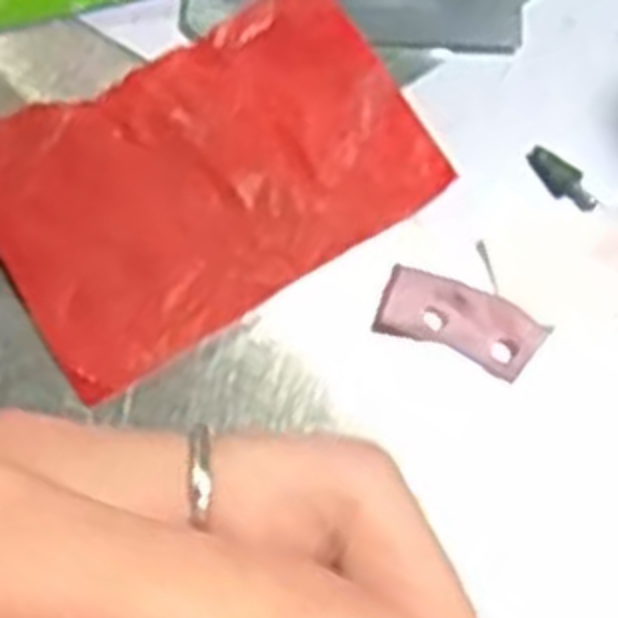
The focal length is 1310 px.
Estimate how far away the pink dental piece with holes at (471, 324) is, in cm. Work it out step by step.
Opposite edges: (382, 293), (536, 351)
Physical size ~ 3.1 cm
Size in pixels = sqrt((536 - 382)**2 + (351 - 293)**2) = 165 px
Distance = focal length * physical size / size in pixels = 1310 * 3.1 / 165 = 24.6 cm
